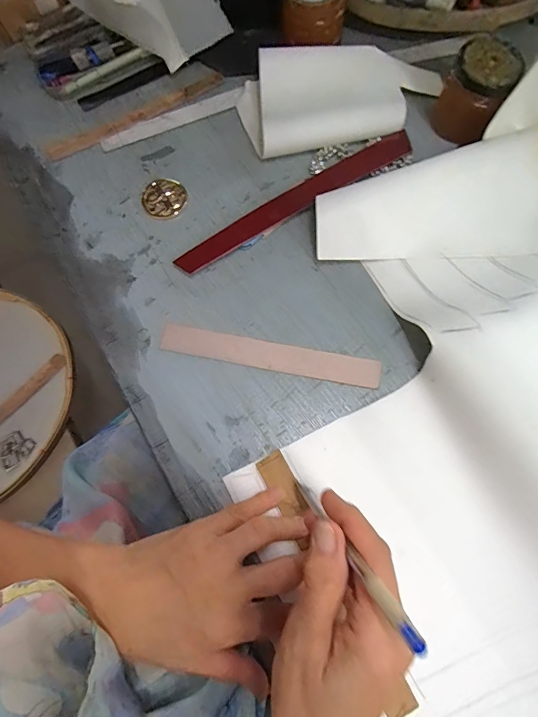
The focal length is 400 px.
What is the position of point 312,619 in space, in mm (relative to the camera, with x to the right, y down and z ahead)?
(23, 139, 216)

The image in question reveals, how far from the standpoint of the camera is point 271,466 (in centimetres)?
32.9

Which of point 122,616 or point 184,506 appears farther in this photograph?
point 184,506

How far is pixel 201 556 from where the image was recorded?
0.269 metres

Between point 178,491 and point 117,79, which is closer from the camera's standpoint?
point 178,491

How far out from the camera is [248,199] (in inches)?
16.02

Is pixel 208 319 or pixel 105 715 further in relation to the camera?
pixel 208 319

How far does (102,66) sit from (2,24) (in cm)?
13.9

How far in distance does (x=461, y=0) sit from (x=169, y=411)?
1.654 ft

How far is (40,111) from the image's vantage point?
17.72 inches

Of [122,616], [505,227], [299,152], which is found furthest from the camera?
[299,152]

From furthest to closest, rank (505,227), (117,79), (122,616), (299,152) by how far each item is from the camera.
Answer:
(117,79) > (299,152) > (505,227) > (122,616)

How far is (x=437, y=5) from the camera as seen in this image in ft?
1.368

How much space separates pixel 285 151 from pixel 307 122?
3.8cm

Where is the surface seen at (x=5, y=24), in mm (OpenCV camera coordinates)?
(-306, -388, 470)

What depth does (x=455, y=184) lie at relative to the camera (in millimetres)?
368

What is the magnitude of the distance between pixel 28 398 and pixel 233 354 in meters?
0.391

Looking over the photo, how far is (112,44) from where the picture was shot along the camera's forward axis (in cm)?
44.7

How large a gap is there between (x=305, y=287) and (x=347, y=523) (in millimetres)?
215

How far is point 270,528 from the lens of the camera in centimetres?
27.4

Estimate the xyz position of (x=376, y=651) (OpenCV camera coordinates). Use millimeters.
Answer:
(55, 149, 206)

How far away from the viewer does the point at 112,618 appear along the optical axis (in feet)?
0.841

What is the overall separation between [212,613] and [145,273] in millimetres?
289
